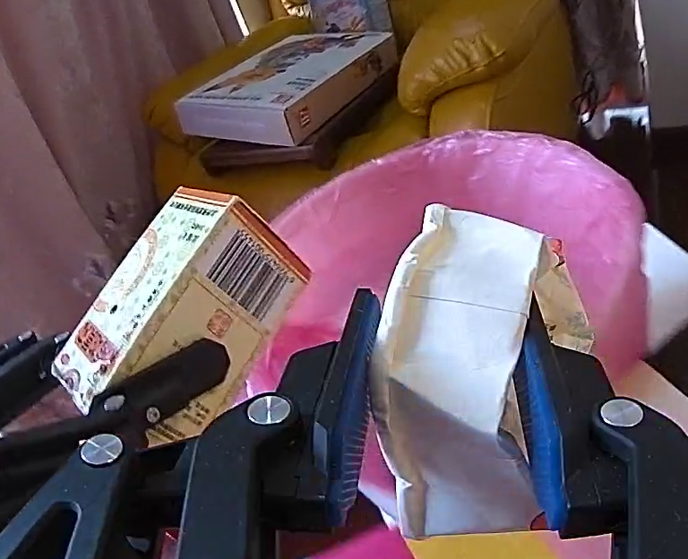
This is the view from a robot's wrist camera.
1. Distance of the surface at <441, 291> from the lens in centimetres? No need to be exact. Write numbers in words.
Eleven centimetres
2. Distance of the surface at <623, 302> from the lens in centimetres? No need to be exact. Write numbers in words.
Twenty-two centimetres
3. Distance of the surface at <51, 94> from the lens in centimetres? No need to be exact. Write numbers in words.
One hundred six centimetres
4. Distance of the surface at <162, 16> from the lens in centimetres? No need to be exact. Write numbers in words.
One hundred thirty-two centimetres
